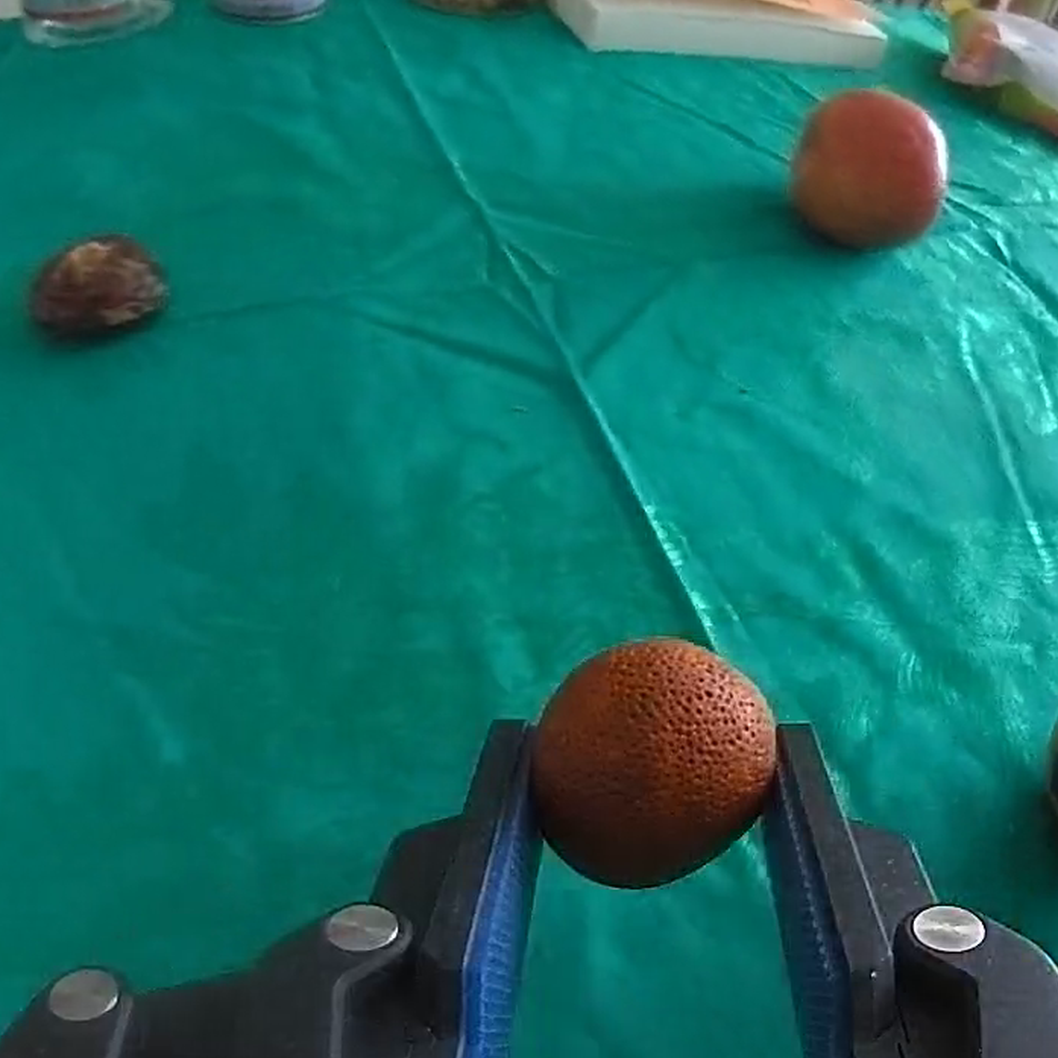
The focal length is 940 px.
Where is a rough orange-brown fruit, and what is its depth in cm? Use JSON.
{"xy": [654, 782], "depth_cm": 10.5}
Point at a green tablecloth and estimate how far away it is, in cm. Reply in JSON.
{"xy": [204, 569], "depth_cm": 21.4}
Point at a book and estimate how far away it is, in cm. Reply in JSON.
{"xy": [712, 0], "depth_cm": 48.8}
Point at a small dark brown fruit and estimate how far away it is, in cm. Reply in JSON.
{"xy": [97, 284], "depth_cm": 24.1}
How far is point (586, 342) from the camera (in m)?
0.301
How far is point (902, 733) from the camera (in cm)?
23.0
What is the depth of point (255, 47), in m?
0.397
